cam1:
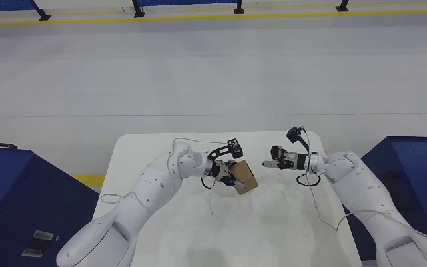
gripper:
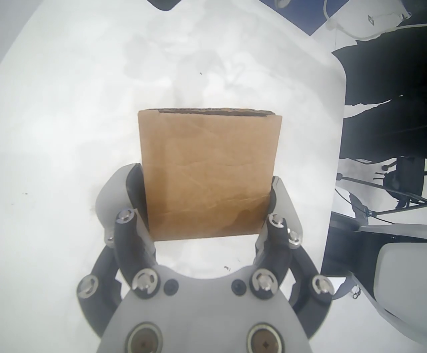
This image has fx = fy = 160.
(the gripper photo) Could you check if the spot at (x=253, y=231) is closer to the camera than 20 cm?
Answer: Yes.
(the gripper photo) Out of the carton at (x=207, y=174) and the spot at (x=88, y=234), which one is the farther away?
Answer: The spot at (x=88, y=234).
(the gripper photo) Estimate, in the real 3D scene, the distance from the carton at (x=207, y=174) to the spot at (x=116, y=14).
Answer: About 31.0 cm.
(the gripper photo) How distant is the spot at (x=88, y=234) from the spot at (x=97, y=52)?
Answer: About 24.8 cm.
